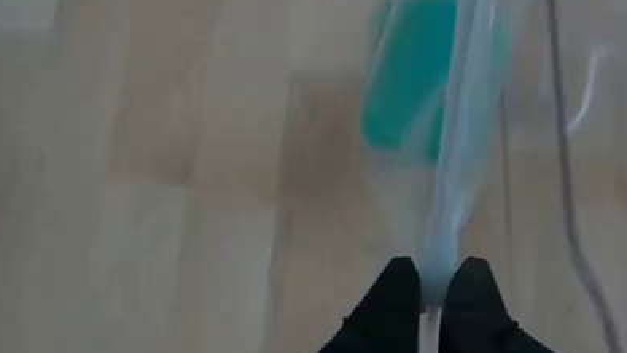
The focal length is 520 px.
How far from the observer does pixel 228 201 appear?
0.258 m

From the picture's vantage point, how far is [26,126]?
0.272 meters

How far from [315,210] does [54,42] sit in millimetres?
164

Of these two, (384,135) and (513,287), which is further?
(384,135)

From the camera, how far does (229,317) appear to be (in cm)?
24.2

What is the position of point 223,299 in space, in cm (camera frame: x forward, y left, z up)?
(24.4, 4.1, -5.7)

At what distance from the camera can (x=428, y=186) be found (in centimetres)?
25.5

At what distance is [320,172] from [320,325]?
0.074 metres

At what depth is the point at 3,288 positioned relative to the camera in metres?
0.249

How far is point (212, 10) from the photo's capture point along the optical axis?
28.8cm

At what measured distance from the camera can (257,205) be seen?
0.256 m

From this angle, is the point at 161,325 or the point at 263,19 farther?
the point at 263,19

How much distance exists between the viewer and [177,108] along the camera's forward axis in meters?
0.272

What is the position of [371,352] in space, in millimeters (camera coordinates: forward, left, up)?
(65, -8, -22)

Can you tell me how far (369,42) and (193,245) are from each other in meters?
0.140

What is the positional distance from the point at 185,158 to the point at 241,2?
92 mm

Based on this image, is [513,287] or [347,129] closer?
[513,287]

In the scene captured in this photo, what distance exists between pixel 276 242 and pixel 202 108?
79mm

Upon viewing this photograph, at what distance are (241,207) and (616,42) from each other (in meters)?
0.225

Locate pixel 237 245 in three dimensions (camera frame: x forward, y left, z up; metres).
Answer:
(0.251, 0.035, -0.033)

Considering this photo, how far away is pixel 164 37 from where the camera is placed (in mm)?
284
